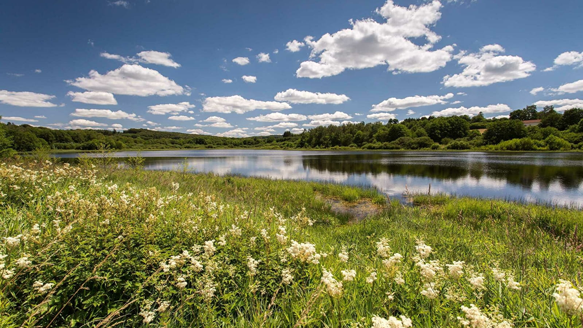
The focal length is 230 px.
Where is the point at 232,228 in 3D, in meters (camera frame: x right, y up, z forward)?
(-1.02, -1.11, 3.97)

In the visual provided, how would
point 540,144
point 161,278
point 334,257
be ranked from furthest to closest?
point 540,144 > point 334,257 > point 161,278

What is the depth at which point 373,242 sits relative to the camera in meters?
5.92

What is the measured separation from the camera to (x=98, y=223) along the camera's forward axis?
2.91 m

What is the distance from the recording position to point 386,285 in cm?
246

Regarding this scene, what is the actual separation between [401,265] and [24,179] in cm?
828

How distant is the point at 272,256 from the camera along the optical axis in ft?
10.8

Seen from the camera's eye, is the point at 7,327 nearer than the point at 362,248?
Yes

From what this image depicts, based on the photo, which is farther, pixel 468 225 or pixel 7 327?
pixel 468 225

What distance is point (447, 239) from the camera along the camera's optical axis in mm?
6016

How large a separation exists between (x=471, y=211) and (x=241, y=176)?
66.9 ft

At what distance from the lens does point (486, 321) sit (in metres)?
1.49

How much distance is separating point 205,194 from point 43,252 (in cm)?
547

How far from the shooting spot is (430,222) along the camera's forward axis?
8328 mm

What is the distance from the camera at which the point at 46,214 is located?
14.3ft

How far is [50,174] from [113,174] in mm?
5951

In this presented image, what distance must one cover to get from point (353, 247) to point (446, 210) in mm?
8974

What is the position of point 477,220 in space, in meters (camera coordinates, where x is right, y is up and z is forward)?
(7.79, -2.37, 9.66)

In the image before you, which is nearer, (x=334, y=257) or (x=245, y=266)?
(x=245, y=266)

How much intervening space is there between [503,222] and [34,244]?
12.6 metres

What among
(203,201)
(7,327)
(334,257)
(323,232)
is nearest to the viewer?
(7,327)

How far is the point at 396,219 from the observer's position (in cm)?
879

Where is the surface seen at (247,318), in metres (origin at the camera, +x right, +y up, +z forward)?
(-0.50, -1.76, 2.62)
